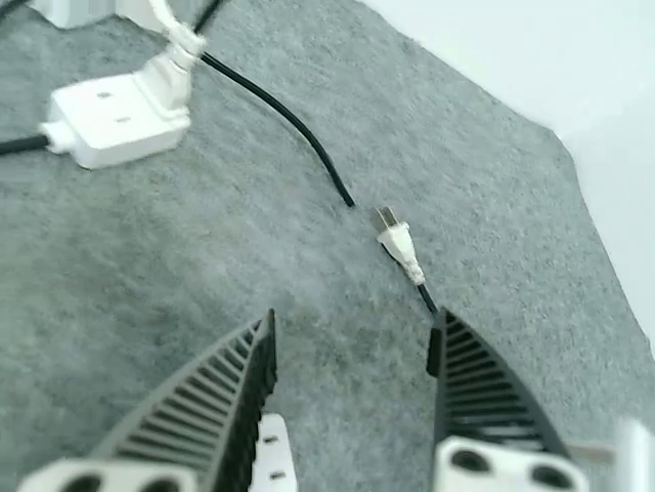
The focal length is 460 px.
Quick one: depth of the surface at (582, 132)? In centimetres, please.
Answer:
roughly 46.0 cm
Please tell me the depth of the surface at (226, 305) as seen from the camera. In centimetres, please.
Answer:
roughly 17.2 cm
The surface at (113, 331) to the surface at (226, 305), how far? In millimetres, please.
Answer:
roughly 41 mm
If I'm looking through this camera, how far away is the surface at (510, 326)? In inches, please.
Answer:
roughly 10.5 in
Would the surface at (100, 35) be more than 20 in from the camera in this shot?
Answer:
no
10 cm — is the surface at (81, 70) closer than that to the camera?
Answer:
no
